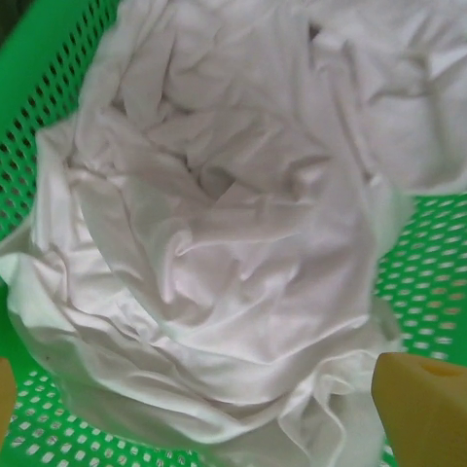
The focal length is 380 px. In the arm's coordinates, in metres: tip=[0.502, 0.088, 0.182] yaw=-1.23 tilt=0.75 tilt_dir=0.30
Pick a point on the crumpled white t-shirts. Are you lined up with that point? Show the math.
Crumpled white t-shirts: at (212, 243)
Going straight down, the gripper lands at: (184, 360)
Error right in the picture: about 0.013 m
Error up in the picture: about 0.055 m
Picture right, in the arm's axes = (cos(yaw), sin(yaw)) = (cos(-1.23), sin(-1.23)) = (0.334, -0.942)
Picture up, in the arm's axes = (-sin(yaw), cos(yaw)) = (0.942, 0.334)
Move = error right * picture right + error up * picture up = 0.013 * (0.334, -0.942) + 0.055 * (0.942, 0.334) = (0.056, 0.006) m
Goal = tip + move = (0.502, 0.088) + (0.056, 0.006) = (0.558, 0.094) m
Distance to move = sqrt(0.056^2 + 0.006^2) = 0.056 m
Lined up (within 0.02 m)? 0.056 >= 0.02, so no
